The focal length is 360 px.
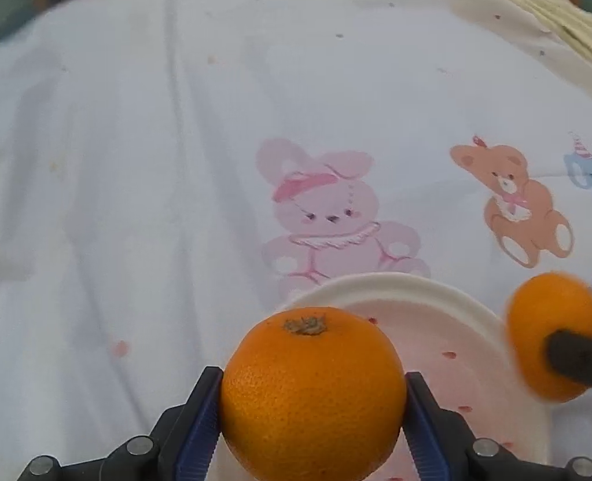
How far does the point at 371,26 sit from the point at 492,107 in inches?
8.50

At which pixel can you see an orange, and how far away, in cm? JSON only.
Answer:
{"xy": [312, 400], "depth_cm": 8.2}

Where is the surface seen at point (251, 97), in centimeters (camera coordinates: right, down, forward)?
(-4.2, -13.6, 31.7)

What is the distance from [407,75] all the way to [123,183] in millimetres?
314

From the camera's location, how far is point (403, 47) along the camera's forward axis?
0.41 m

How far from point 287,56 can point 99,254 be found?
0.29 meters

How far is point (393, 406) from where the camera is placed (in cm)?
9.1

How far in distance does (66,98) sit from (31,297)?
23.0 cm

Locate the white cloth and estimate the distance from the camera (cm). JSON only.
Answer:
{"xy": [107, 204], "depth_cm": 24.1}

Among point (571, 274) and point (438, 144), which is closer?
point (571, 274)

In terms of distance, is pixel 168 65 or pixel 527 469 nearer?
pixel 527 469

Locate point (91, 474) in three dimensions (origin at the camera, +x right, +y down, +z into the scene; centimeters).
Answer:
(-5.1, 5.4, 6.2)

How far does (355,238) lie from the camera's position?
0.813 feet

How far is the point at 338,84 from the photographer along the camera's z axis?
0.34 m

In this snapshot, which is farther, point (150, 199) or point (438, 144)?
point (438, 144)

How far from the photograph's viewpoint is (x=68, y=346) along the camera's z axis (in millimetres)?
179

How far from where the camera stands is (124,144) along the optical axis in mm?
274

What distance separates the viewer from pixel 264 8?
0.45 metres

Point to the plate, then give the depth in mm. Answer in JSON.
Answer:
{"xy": [494, 321], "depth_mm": 197}

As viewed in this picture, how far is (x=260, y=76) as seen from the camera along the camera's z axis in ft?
1.11

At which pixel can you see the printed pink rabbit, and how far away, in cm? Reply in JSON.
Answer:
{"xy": [339, 216], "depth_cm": 25.7}
